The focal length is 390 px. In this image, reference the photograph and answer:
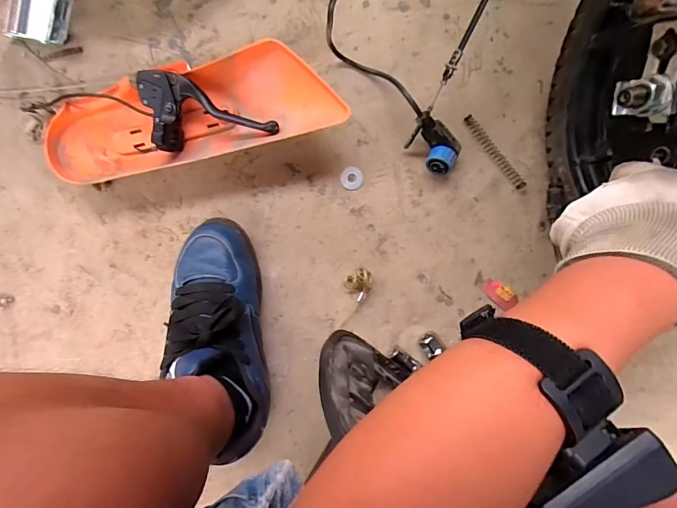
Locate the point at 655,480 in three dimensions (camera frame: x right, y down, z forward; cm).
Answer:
(14.8, 10.7, 20.4)

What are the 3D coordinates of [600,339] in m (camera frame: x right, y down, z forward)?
(0.127, 0.042, 0.208)

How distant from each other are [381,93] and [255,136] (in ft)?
0.53

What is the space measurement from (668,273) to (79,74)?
0.60 metres

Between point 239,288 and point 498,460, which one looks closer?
point 498,460

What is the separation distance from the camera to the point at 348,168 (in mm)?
493

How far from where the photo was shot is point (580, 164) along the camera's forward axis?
0.47 m

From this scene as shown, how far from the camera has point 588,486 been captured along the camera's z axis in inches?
7.94

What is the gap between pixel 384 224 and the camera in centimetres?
50.3

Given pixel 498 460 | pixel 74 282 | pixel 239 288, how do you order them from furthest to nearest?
pixel 74 282
pixel 239 288
pixel 498 460

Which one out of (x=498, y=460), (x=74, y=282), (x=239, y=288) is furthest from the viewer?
(x=74, y=282)

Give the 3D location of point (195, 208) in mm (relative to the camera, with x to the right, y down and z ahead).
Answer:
(-185, -59, 488)

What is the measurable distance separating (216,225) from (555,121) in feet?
1.34

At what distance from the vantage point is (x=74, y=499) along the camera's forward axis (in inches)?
4.48

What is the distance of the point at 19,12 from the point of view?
0.45 meters

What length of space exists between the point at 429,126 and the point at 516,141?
4.92 inches

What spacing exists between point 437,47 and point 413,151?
0.425ft

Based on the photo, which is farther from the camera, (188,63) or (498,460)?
(188,63)

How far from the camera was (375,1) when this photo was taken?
479mm

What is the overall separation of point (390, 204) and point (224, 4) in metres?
0.32

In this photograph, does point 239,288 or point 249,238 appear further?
point 249,238

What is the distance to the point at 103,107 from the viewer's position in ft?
1.49

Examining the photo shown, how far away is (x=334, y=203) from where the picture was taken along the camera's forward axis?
0.50 metres
